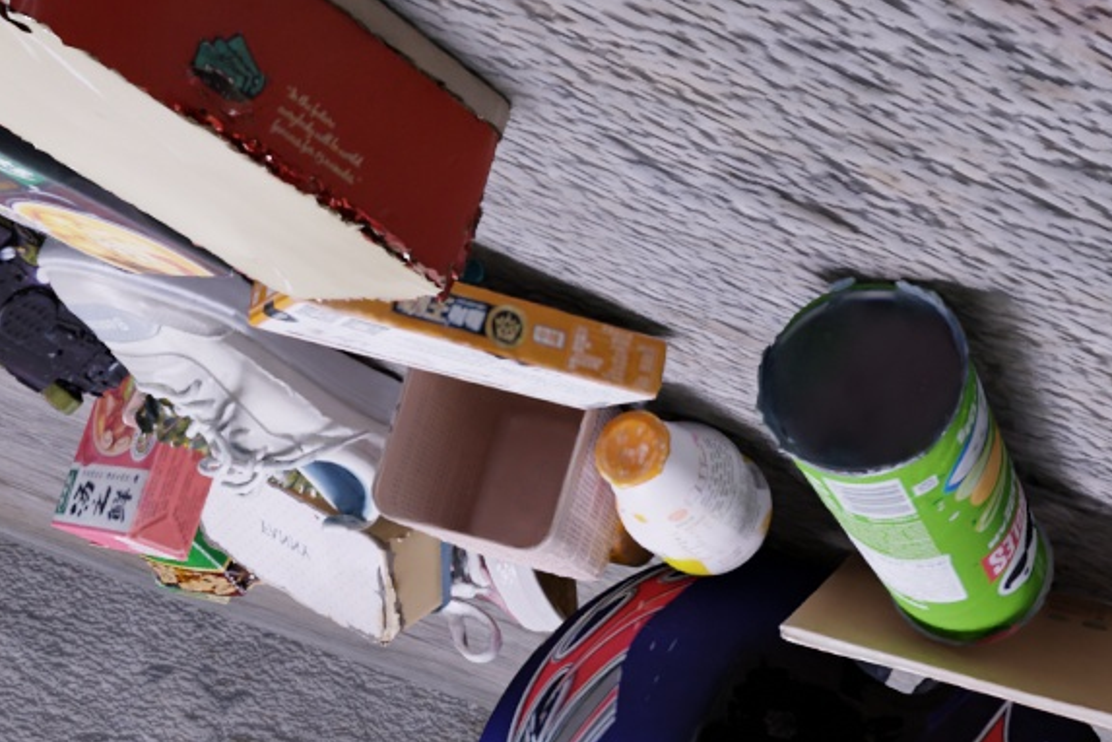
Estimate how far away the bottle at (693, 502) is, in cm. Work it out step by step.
Edges: (608, 487), (770, 487)
Actual size parallel to the image plane ≈ 7.4 cm
Size in pixels = 770 - 608 = 162 px
Focal length ≈ 1780 px
Distance from the camera = focal length × actual size / size in pixels = 1780 × 7.4 / 162 = 81.3 cm
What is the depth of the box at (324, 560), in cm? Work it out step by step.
Edges: (202, 514), (445, 603)
Actual size parallel to the image plane ≈ 15.4 cm
Size in pixels = √((445 - 202)² + (603 - 514)²) = 259 px
Distance from the camera = focal length × actual size / size in pixels = 1780 × 15.4 / 259 = 105.8 cm
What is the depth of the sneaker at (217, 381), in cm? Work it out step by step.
Edges: (36, 262), (376, 473)
Actual size parallel to the image plane ≈ 19.5 cm
Size in pixels = √((376 - 36)² + (473 - 262)²) = 400 px
Distance from the camera = focal length × actual size / size in pixels = 1780 × 19.5 / 400 = 86.8 cm
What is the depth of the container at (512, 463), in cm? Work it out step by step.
Edges: (377, 471), (622, 531)
Actual size parallel to the image plane ≈ 11.7 cm
Size in pixels = √((622 - 377)² + (531 - 471)²) = 252 px
Distance from the camera = focal length × actual size / size in pixels = 1780 × 11.7 / 252 = 82.6 cm
